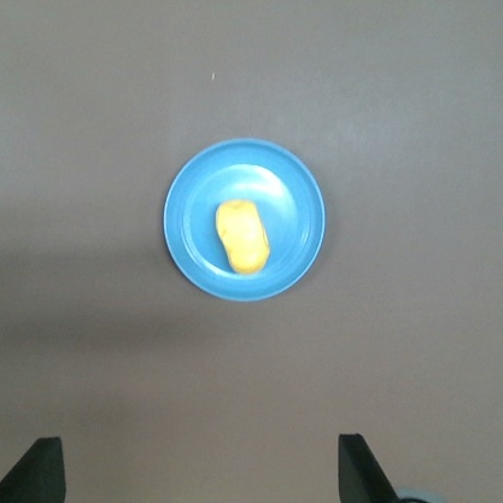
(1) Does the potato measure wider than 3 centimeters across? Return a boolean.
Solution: True
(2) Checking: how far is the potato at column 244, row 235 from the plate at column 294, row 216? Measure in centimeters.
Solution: 7.9
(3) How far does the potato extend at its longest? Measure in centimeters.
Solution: 9.1
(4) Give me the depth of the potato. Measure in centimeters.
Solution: 54.6
